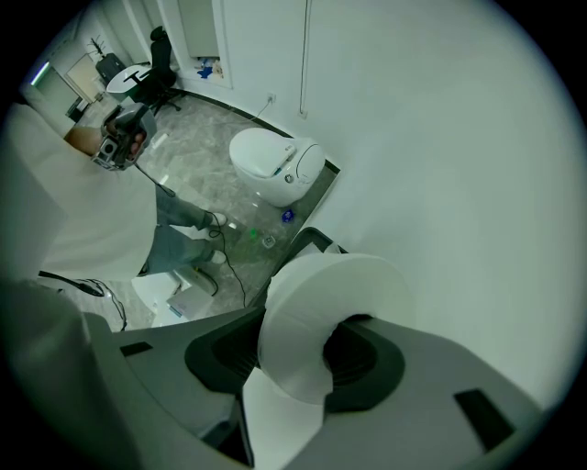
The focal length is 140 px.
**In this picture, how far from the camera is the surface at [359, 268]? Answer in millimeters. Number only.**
70

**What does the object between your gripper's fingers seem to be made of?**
It seems to be made of soft white paper.

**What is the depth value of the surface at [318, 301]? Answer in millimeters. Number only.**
68

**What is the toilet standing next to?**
The toilet is standing next to a white wall.

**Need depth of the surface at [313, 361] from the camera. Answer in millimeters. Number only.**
68

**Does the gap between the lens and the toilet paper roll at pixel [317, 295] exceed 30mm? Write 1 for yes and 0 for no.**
1

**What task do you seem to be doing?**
You seem to be handling a roll of toilet paper near a toilet, perhaps to put it somewhere.

